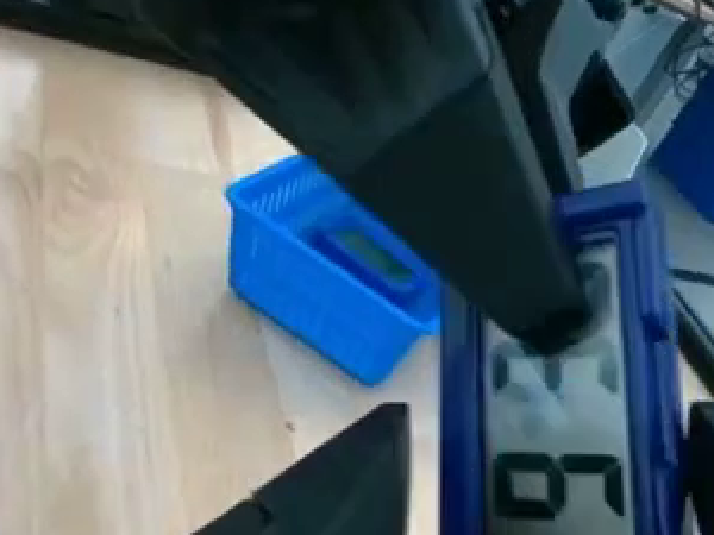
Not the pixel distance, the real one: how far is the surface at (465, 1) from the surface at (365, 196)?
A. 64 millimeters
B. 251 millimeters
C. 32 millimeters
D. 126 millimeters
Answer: C
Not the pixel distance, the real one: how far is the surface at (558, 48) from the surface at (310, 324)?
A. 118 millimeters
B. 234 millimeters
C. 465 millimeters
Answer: B
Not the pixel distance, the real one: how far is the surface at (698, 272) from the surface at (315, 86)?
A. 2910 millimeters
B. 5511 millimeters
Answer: A
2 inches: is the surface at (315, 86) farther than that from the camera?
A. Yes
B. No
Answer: A
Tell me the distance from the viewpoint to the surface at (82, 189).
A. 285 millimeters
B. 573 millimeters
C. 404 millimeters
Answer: C
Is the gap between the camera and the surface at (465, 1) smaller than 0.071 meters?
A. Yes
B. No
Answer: B
